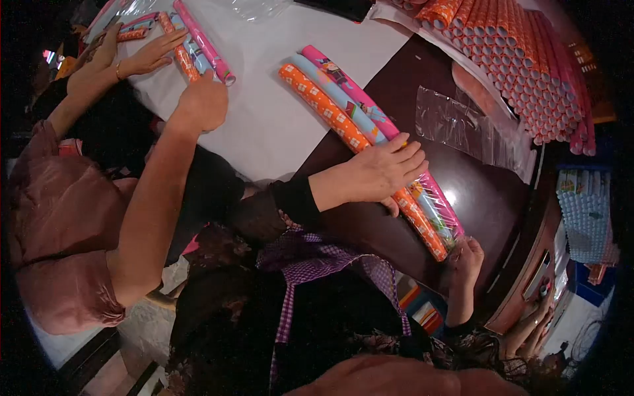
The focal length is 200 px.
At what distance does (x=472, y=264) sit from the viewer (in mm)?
285

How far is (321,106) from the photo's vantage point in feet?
1.001

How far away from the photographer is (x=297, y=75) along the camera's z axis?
11.62 inches

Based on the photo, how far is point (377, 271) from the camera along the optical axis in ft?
1.033

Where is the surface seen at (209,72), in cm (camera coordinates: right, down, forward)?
(-19.0, -22.3, 26.9)

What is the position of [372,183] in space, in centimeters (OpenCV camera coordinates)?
(8.3, -2.3, 29.0)

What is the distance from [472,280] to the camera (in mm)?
280

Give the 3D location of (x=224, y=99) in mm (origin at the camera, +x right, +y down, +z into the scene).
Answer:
(-156, -168, 287)

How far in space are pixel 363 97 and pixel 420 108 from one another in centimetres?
12.4

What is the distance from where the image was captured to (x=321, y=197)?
0.289 metres

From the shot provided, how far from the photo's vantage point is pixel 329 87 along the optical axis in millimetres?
301

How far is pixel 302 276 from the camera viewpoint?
0.896 feet

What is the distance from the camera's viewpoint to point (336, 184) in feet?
0.952
